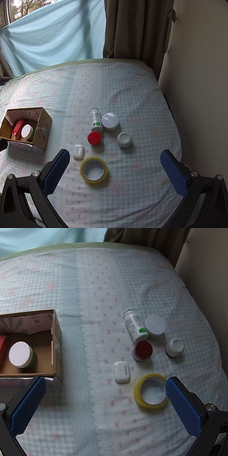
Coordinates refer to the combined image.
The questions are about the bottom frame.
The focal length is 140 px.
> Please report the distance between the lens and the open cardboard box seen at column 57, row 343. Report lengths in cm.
Its depth is about 32.0 cm.
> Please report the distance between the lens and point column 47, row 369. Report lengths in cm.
Its depth is about 35.6 cm.
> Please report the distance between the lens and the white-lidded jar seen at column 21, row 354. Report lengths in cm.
Its depth is about 30.9 cm.
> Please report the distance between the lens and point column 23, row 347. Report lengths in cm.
Its depth is about 31.7 cm.
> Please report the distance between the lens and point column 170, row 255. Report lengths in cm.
Its depth is about 74.8 cm.
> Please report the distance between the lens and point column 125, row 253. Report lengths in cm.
Its depth is about 61.5 cm.
